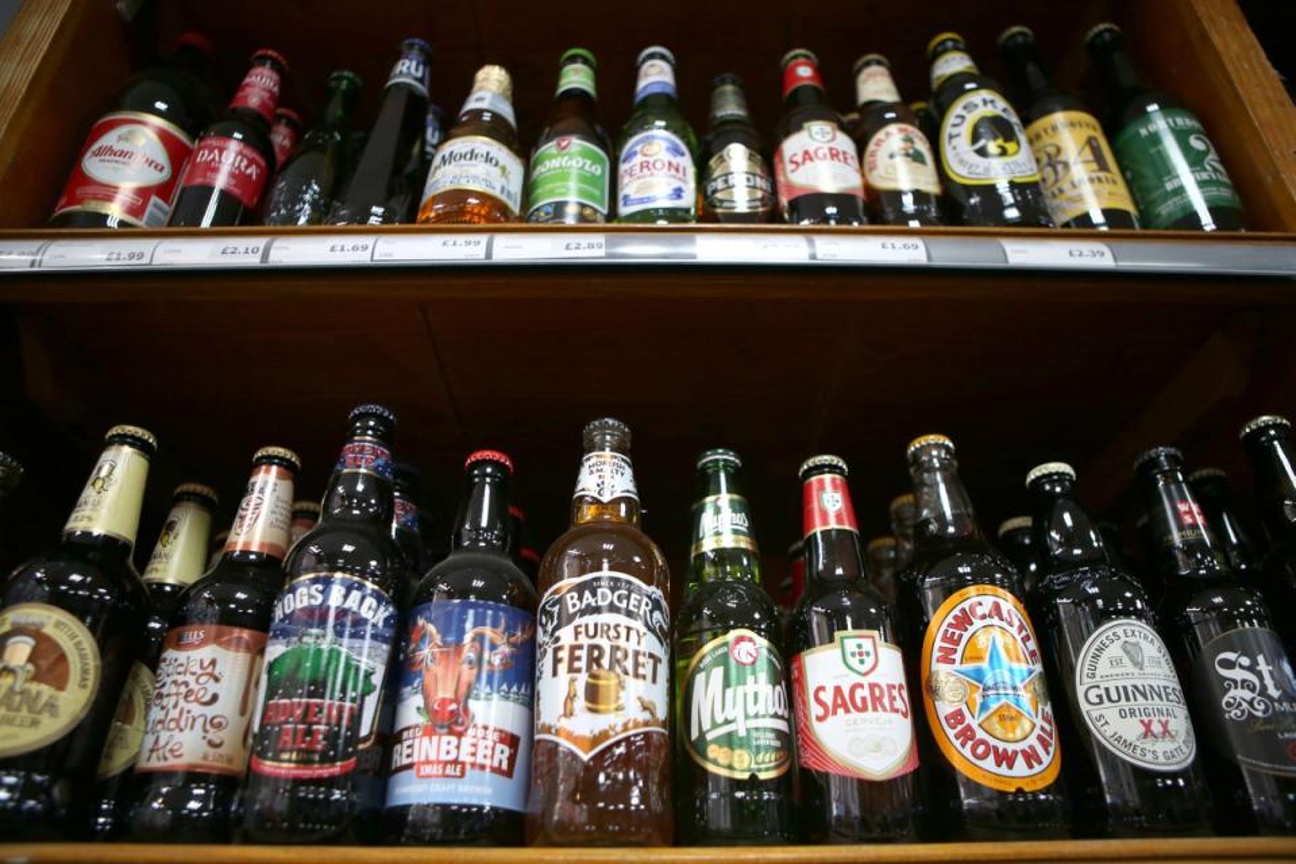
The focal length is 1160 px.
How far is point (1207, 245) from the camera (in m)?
0.750
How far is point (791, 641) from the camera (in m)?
0.727
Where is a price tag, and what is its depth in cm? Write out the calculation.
Pixel: (1057, 254)
Edge pixels: (1003, 251), (1114, 257)
Apparent size = √((1114 − 1003)² + (257 − 251)²) = 111 px
Real size ≈ 7.1 cm
Distance = focal length × real size ÷ apparent size = 1160 × 7.1 ÷ 111 = 74.2 cm
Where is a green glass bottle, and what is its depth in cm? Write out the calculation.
Pixel: (731, 679)
Edge pixels: (720, 450), (736, 844)
Apparent size = √((736 − 720)² + (844 − 450)²) = 394 px
Real size ≈ 23.2 cm
Distance = focal length × real size ÷ apparent size = 1160 × 23.2 ÷ 394 = 68.3 cm
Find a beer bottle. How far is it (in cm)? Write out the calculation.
Pixel: (327, 652)
Edge pixels: (290, 839), (380, 405)
Apparent size = √((380 − 290)² + (839 − 405)²) = 443 px
Real size ≈ 24.7 cm
Distance = focal length × real size ÷ apparent size = 1160 × 24.7 ÷ 443 = 64.7 cm
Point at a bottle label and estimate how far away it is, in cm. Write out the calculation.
Pixel: (465, 708)
Edge pixels: (451, 802), (478, 602)
Apparent size = √((478 − 451)² + (802 − 602)²) = 202 px
Real size ≈ 11.3 cm
Distance = focal length × real size ÷ apparent size = 1160 × 11.3 ÷ 202 = 64.9 cm
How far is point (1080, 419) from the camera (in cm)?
94.7
